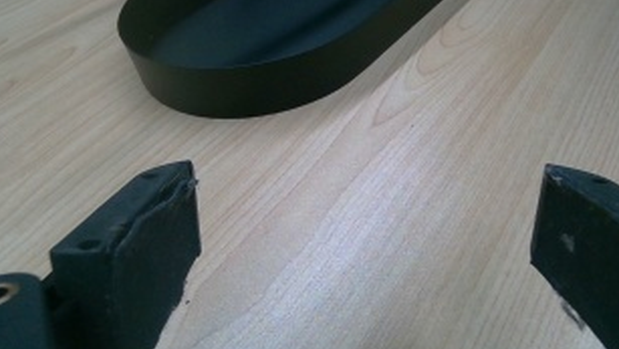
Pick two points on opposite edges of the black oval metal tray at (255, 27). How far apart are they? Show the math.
Actual span ≈ 17.7 cm
Edges: (119, 18), (420, 18)
Span in pixels = 420 − 119 = 301 px
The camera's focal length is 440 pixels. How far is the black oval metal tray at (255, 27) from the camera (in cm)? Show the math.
Distance = focal length × actual span ÷ span in pixels = 440 × 17.7 ÷ 301 = 25.9 cm
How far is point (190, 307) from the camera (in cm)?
15.1
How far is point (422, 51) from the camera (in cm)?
24.6
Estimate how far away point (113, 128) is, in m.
0.23
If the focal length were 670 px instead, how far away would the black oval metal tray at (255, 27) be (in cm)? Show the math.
Distance = focal length × actual span ÷ span in pixels = 670 × 17.7 ÷ 301 = 39.4 cm
